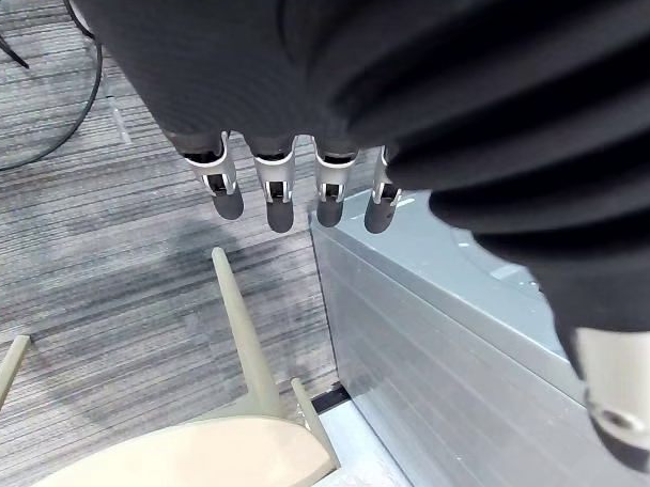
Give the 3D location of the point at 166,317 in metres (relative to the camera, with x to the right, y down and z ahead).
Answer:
(-0.316, 0.149, 0.651)

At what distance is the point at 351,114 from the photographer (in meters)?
0.08

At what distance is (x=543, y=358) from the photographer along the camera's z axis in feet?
0.90

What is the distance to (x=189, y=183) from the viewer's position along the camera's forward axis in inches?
22.35

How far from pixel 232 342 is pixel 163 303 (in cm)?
17.9

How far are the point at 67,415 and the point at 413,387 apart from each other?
2.263ft

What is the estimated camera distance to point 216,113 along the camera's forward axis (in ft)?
0.28

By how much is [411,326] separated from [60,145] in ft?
1.87

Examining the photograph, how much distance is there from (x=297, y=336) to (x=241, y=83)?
2.544 ft

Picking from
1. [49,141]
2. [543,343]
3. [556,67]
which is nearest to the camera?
[556,67]

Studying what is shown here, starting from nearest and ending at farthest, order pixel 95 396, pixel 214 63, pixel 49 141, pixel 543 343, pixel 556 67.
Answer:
pixel 556 67, pixel 214 63, pixel 543 343, pixel 49 141, pixel 95 396

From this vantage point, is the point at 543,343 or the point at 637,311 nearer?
the point at 637,311

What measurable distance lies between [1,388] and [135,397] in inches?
10.35

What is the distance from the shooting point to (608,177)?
0.05 metres

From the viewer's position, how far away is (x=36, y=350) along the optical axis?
587 millimetres

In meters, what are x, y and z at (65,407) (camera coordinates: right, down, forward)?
(-0.516, 0.328, 0.648)

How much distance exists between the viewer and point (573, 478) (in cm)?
28.9

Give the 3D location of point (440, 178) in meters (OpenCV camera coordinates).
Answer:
(0.025, -0.014, 0.068)

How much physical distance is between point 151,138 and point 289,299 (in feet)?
1.37

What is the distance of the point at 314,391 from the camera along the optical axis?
0.90 m

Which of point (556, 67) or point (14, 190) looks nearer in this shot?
point (556, 67)

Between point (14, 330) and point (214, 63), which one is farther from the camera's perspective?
point (14, 330)

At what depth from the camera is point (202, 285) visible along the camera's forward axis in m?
0.66
